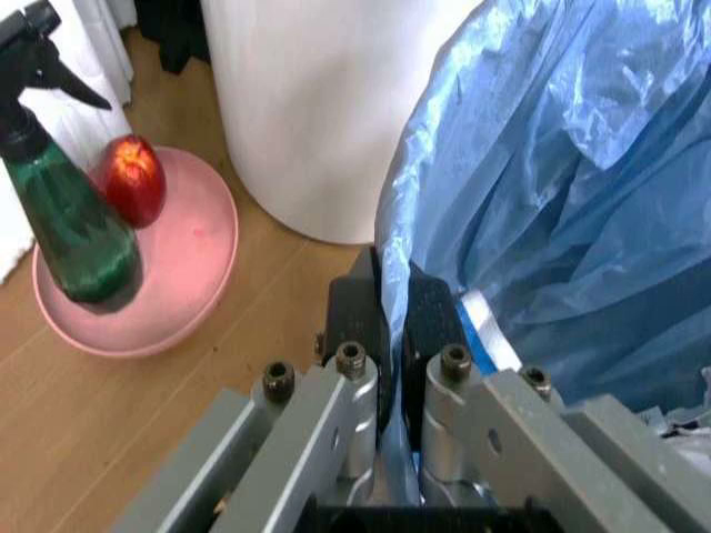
Operator: Distance between the spot at column 149, row 436 and the apple near column 134, row 179 please
Robot: 20.9 cm
Operator: Checking: how far is the pink plate from my camera right now?
Robot: 43.1 cm
Operator: Is the spot at column 389, row 260 more in the foreground than the spot at column 188, row 108?
Robot: yes
Operator: Please verify whether the lens is less than 10 cm from the trash bin near column 556, row 200.
Robot: no
Operator: Where in the image do you see the green spray bottle, and how far from the camera (in centimetres)?
Robot: column 67, row 223, 32.1 cm
